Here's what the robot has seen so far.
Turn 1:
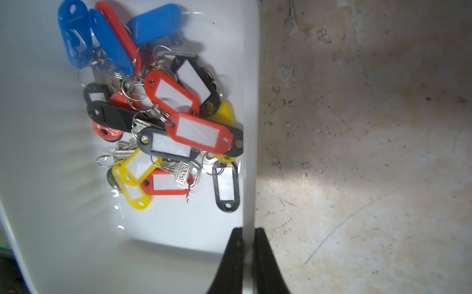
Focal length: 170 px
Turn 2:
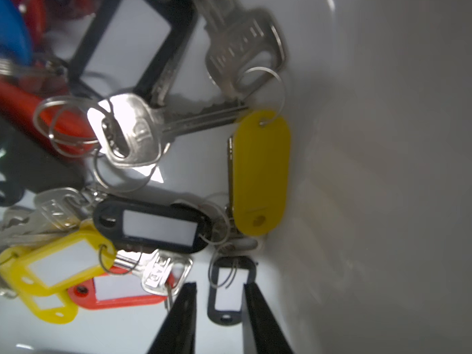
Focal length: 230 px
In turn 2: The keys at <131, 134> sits 2.9 in from the camera.
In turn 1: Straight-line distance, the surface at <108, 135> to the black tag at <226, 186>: 4.6 in.
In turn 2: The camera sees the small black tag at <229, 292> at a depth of 4.8 in.
